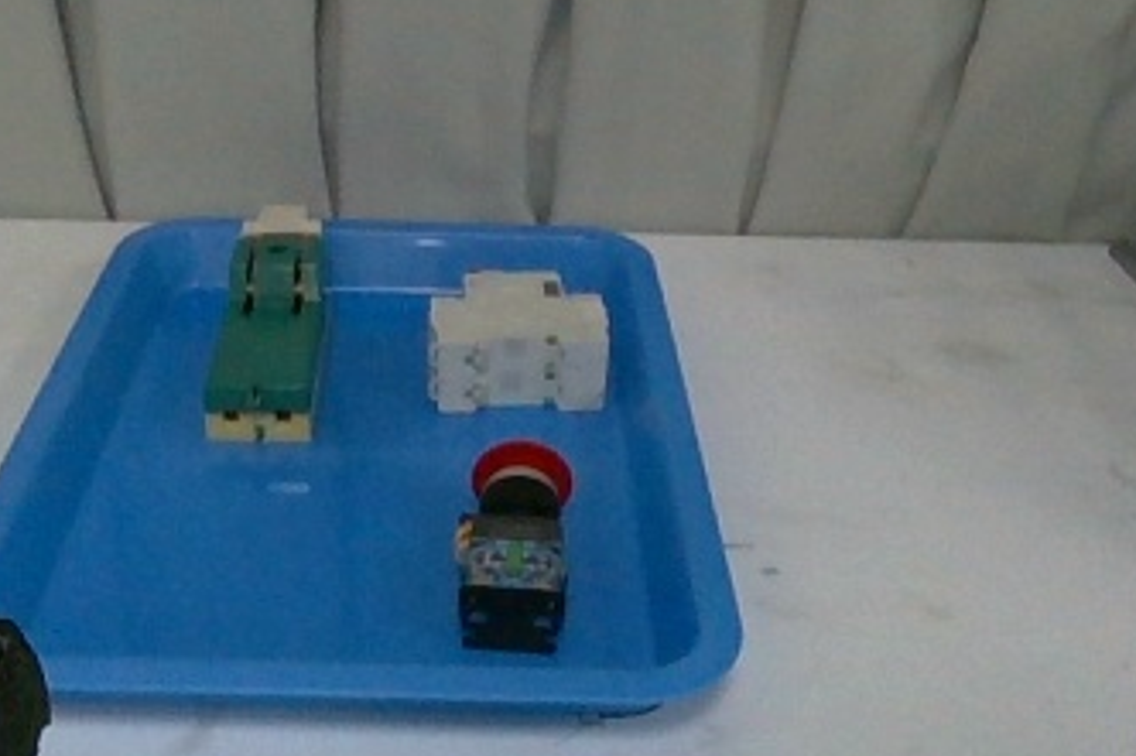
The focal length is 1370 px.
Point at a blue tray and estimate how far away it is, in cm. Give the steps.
Pixel: (169, 566)
Endpoints: (9, 455), (703, 474)
Apparent size = sqrt((703 - 9)^2 + (474 - 455)^2) = 694 px
Actual size: about 26.0 cm
Distance from the camera = focal length * actual size / apparent size = 1370 * 26.0 / 694 = 51.3 cm
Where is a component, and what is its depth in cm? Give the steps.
Pixel: (511, 340)
Endpoints: (429, 342), (607, 342)
Apparent size = 607 - 429 = 178 px
Actual size: about 7.6 cm
Distance from the camera = focal length * actual size / apparent size = 1370 * 7.6 / 178 = 58.5 cm
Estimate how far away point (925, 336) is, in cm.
66.2
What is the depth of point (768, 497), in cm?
55.3
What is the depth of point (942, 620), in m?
0.492
